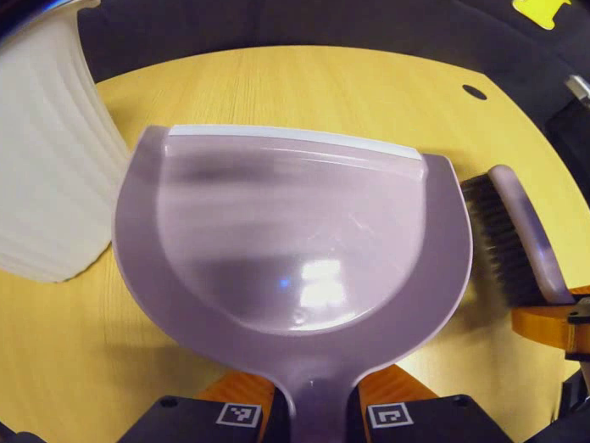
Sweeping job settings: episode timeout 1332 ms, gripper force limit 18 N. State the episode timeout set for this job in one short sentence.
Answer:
The episode timeout is 1332 ms.
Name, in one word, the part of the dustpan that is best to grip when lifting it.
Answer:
Handle
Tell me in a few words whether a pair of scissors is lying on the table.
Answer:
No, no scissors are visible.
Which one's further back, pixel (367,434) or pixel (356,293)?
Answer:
Pixel (356,293)
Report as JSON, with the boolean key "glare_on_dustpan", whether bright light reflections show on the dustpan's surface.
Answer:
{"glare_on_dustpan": true}
